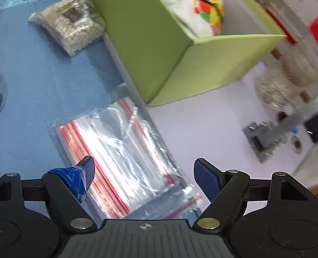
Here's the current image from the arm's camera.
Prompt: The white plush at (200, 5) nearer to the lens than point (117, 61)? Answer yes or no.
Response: Yes.

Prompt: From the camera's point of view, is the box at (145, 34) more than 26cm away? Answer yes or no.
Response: No.

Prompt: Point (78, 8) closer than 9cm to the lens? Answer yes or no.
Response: No.

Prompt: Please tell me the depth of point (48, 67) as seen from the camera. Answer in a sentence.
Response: The depth is 19.5cm.

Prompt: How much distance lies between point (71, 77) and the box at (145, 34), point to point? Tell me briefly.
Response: Somewhere around 9.0cm.

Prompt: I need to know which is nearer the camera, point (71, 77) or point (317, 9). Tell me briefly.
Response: Point (71, 77), I think.

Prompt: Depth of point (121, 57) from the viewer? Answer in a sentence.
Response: That's 20.9cm.

